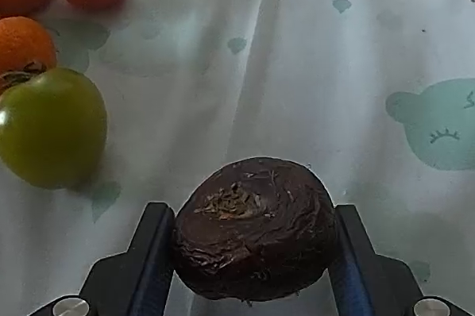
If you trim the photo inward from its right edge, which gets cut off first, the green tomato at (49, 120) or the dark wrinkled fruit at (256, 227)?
The dark wrinkled fruit.
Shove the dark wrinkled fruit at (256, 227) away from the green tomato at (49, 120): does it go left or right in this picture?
Right.
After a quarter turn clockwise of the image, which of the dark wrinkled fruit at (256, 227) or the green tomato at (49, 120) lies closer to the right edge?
The green tomato.
